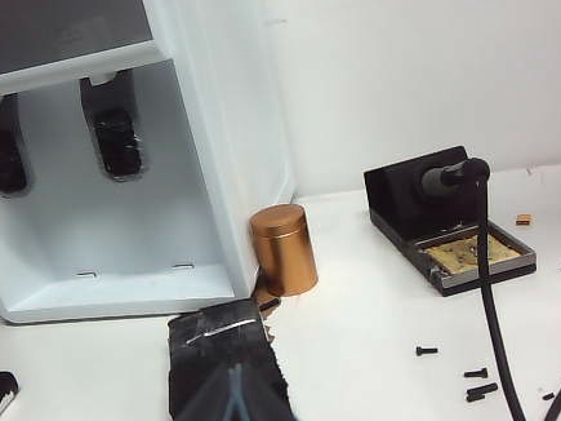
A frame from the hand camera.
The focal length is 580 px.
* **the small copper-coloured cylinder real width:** 4.3 centimeters
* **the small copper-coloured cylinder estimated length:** 7.3 centimeters
